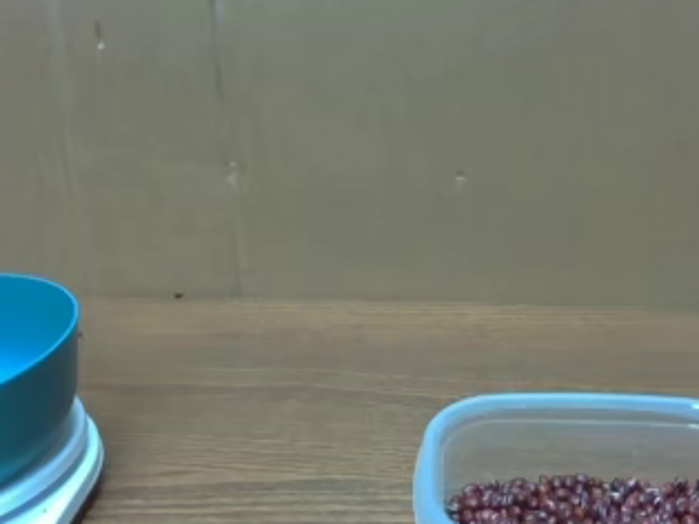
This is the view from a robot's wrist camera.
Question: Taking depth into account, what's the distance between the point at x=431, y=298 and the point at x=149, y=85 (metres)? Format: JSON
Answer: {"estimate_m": 0.293}

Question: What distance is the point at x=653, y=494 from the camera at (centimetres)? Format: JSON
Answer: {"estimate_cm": 32.2}

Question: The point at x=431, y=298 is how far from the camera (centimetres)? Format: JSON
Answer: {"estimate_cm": 62.9}

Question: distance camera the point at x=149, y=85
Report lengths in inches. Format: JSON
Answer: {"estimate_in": 23.5}

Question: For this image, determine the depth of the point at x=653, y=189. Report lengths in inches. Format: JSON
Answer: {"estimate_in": 22.4}

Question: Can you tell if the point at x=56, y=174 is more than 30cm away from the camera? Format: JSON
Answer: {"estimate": true}

